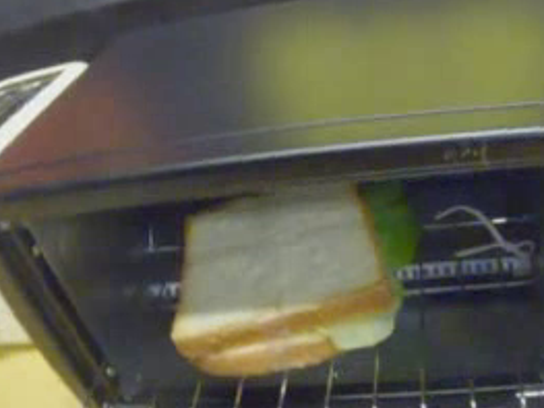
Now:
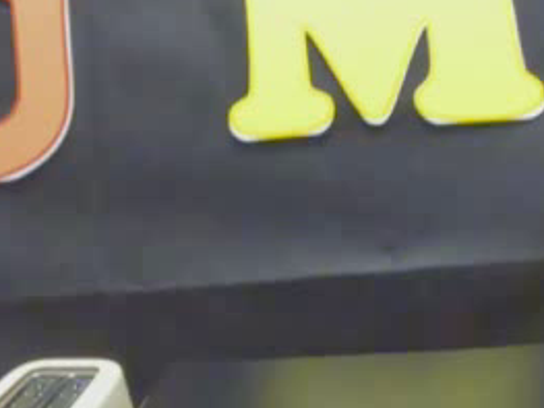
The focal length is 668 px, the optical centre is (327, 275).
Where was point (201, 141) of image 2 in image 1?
out of view
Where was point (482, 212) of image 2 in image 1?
out of view
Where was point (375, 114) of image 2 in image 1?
out of view
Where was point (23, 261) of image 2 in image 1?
out of view
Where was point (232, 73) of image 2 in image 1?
out of view
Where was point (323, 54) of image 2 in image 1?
out of view
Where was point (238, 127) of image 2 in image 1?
out of view
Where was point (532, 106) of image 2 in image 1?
out of view
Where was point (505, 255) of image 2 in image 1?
out of view
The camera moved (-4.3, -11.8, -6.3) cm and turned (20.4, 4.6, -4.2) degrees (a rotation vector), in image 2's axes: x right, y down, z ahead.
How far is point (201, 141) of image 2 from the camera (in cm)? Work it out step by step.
Same point in image 1: out of view, so can't triangulate
Estimated depth ~ 71.1 cm
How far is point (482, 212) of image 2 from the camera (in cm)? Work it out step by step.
Same point in image 1: out of view, so can't triangulate
Estimated depth ~ 71.7 cm
